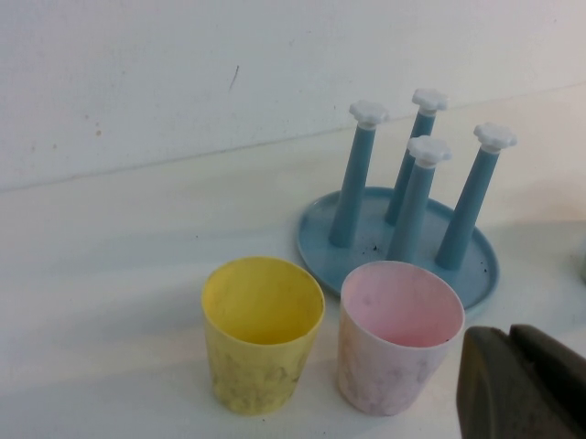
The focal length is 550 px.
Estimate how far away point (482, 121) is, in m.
0.785
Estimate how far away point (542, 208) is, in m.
0.623
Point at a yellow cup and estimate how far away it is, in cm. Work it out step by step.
Position in the image: (263, 332)
Edge pixels: (258, 256), (274, 410)
Span in the image = sqrt((274 - 258)**2 + (410 - 256)**2) = 155 px
Actual span ~ 10.0 cm
Depth = focal length * actual span / span in the image = 550 * 10.0 / 155 = 35.5 cm
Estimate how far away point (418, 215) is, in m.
0.456
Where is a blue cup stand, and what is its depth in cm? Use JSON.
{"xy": [403, 230], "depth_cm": 46.6}
